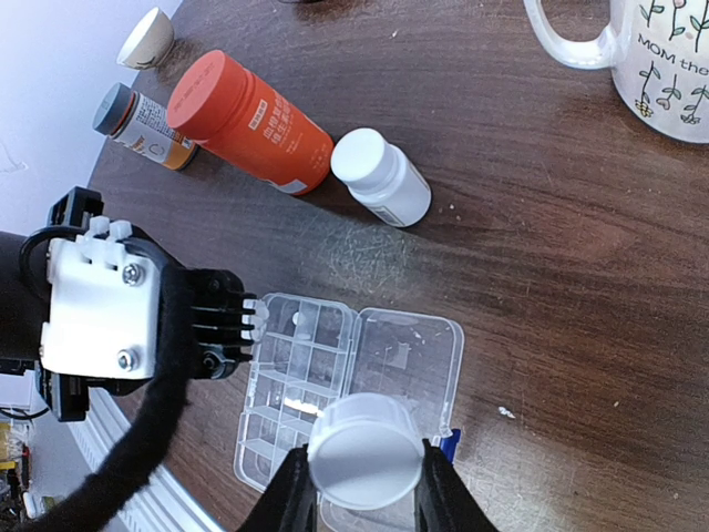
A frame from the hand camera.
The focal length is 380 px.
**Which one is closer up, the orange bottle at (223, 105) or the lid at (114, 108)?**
the orange bottle

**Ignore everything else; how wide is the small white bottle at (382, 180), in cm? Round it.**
around 3 centimetres

